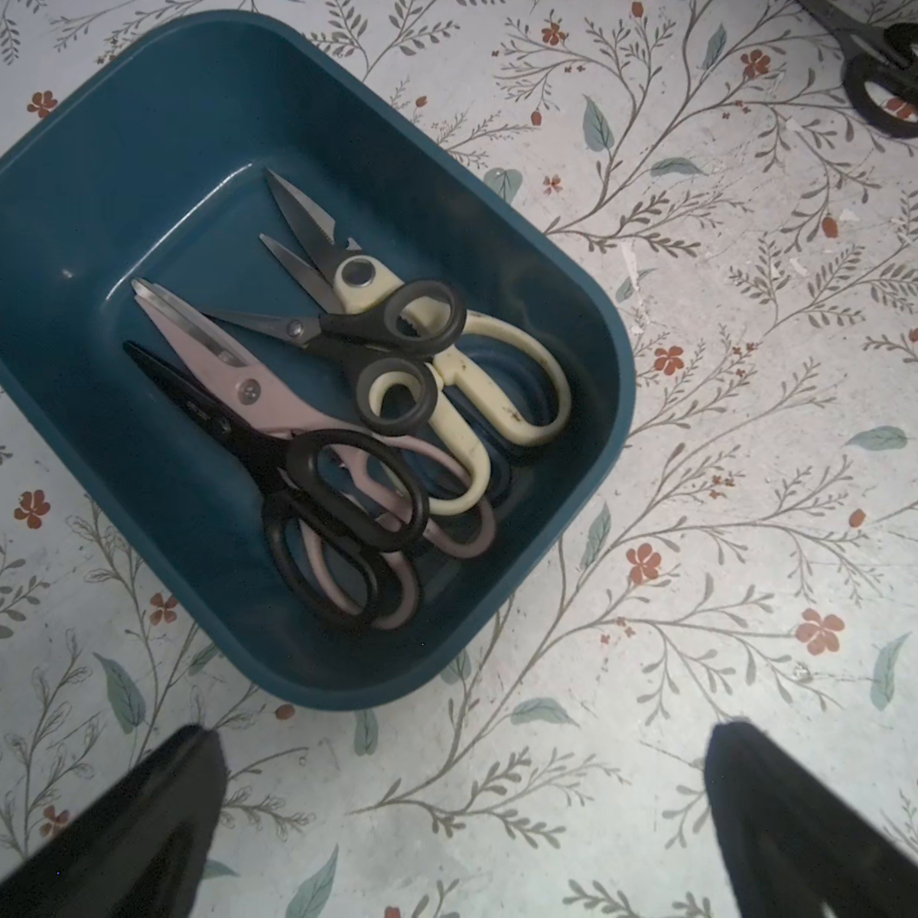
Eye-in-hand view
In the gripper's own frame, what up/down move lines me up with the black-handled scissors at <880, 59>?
up 14.0 centimetres
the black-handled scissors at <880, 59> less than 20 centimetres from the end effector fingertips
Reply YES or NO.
NO
